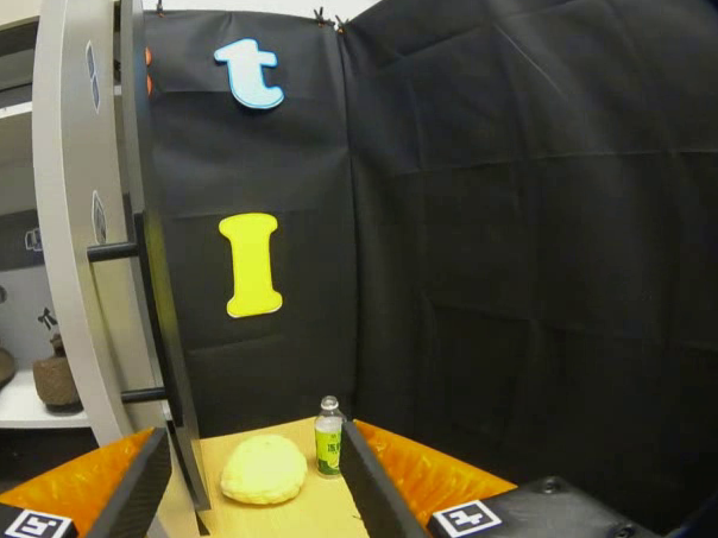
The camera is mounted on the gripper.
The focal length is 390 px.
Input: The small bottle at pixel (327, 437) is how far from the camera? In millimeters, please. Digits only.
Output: 670
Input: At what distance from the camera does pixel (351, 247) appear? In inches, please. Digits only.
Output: 47.9
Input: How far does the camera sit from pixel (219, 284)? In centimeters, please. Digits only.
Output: 100.8
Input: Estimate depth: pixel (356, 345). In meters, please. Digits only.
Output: 1.269
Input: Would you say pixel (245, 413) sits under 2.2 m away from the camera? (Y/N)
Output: Y
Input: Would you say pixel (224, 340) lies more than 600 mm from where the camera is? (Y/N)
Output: Y
